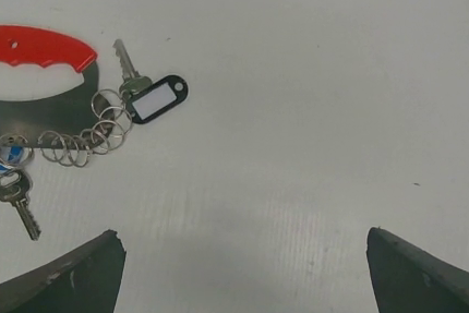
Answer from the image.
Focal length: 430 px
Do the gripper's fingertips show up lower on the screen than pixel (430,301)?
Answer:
no
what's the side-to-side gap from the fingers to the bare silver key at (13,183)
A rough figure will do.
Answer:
6 in left
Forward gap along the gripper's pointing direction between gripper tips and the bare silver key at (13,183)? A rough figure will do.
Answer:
roughly 4 in
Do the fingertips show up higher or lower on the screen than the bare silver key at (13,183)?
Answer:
lower
